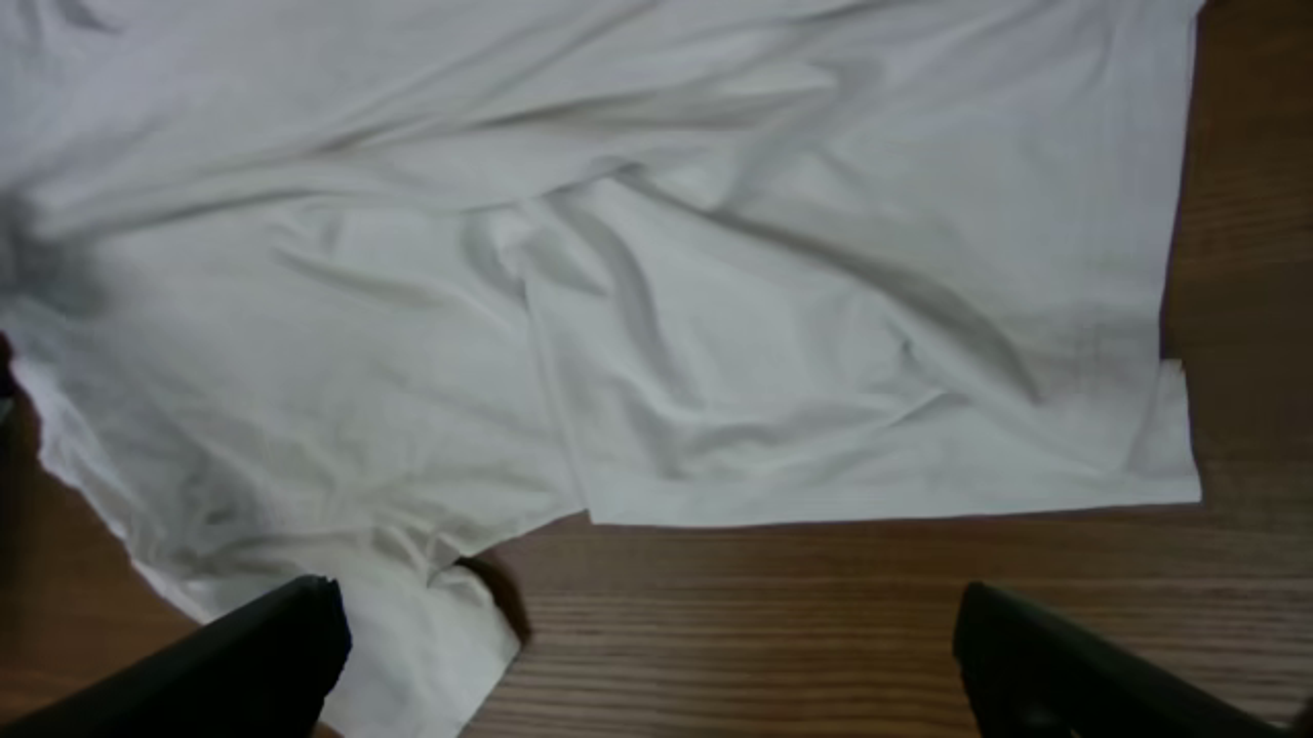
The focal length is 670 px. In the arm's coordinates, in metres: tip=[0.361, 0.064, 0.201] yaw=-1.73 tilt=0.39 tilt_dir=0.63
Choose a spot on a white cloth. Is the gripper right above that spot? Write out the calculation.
White cloth: pixel (476, 267)
Where the gripper would land: (785, 374)
Offset right in the image: about -0.154 m
Offset up in the image: about 0.045 m
Image right, in the arm's axes = (cos(yaw), sin(yaw)) = (cos(-1.73), sin(-1.73)) = (-0.159, -0.987)
Image up, in the arm's axes = (-sin(yaw), cos(yaw)) = (0.987, -0.159)
Move = offset right * image right + offset up * image up = -0.154 * (-0.159, -0.987) + 0.045 * (0.987, -0.159) = (0.069, 0.145) m
New position = tip + move = (0.361, 0.064) + (0.069, 0.145) = (0.430, 0.209) m
Length of the move = sqrt(0.069^2 + 0.145^2) = 0.161 m
Lined up (within 0.02 m)? 0.161 >= 0.02, so no
